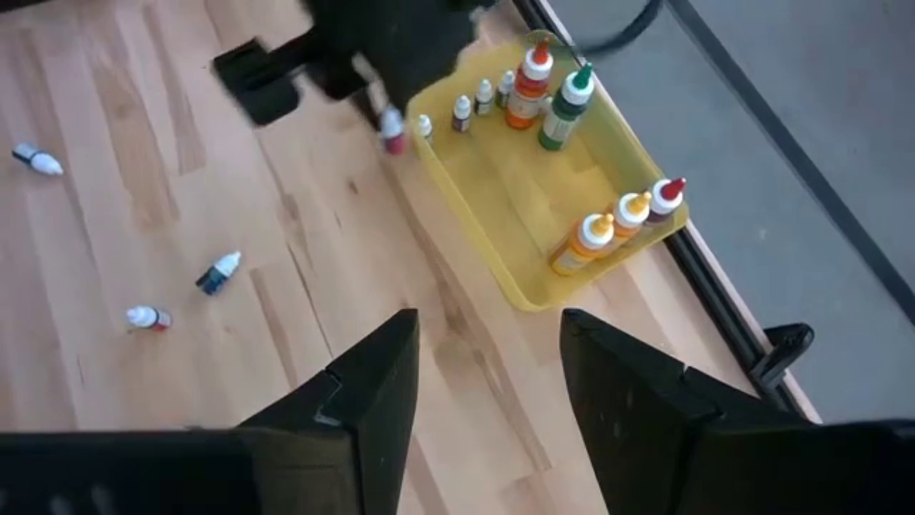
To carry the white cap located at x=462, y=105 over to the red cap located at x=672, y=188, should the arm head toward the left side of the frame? No.
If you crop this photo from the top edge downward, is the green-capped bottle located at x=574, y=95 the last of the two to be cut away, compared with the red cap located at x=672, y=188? No.
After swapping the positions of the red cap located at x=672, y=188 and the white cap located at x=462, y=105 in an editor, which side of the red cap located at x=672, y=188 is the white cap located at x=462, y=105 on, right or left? Right.
